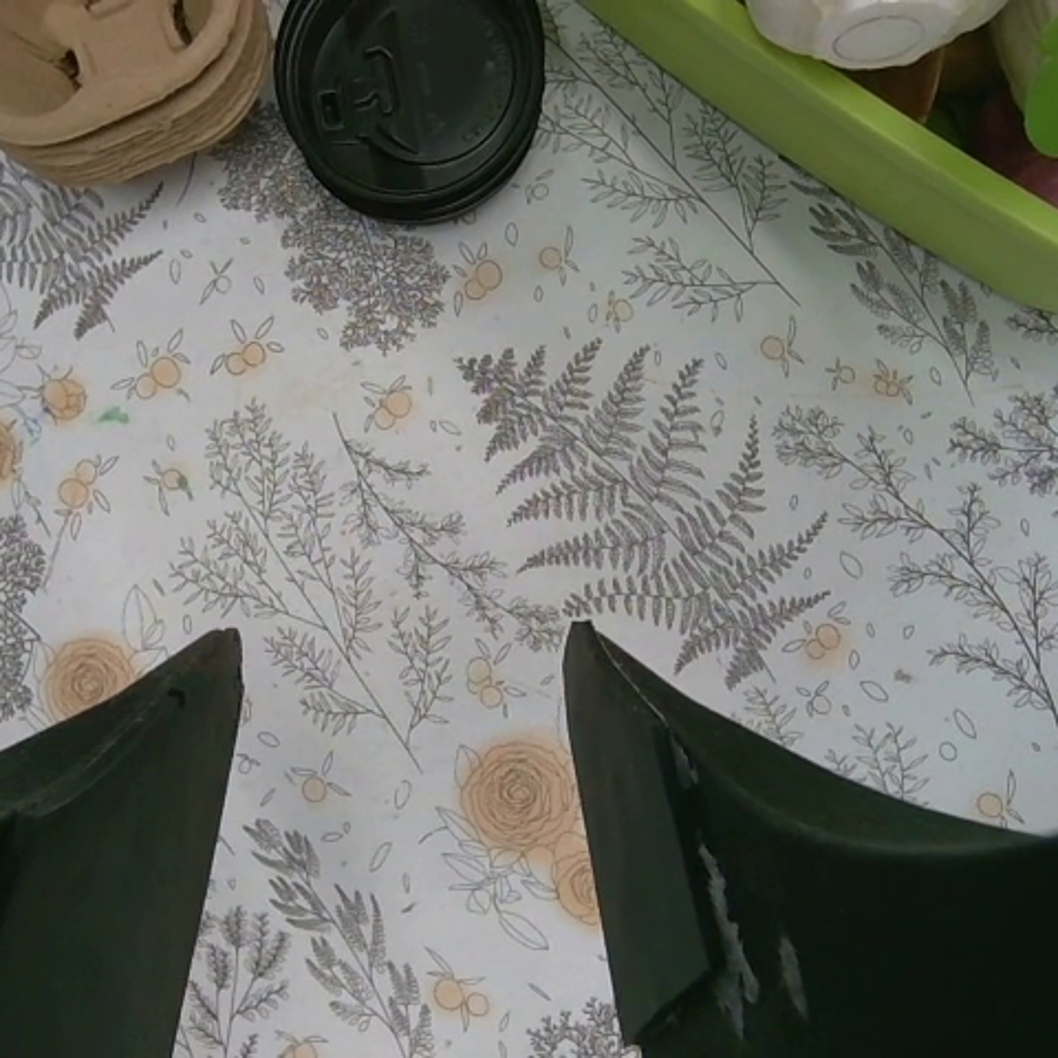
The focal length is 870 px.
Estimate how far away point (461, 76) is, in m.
0.299
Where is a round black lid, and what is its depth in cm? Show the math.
Location: (406, 98)
Opposite edges: (283, 111), (538, 111)
Span in pixels = 538 - 283 = 255 px
Actual span: about 8.8 cm
Depth = focal length * actual span / span in pixels = 870 * 8.8 / 255 = 30.0 cm
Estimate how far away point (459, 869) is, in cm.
32.0
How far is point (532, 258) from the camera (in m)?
0.329
